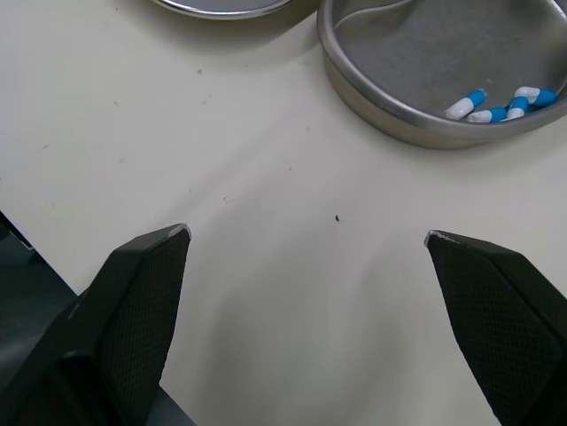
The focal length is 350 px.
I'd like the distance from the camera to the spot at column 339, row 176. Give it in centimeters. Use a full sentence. The distance between the lens and the spot at column 339, row 176 is 14.8 cm.
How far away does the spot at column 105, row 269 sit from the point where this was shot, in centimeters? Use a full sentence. The spot at column 105, row 269 lies at roughly 6.9 cm from the camera.
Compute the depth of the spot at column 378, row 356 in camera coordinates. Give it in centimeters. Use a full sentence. The distance between the lens and the spot at column 378, row 356 is 12.1 cm.
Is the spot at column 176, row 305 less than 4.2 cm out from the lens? No
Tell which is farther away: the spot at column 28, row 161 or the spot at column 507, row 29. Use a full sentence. Comparing how far the spot at column 28, row 161 and the spot at column 507, row 29 are from the camera, the farther is the spot at column 507, row 29.
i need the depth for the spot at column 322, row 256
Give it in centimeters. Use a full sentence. The z-distance from the camera to the spot at column 322, row 256 is 13.4 cm.
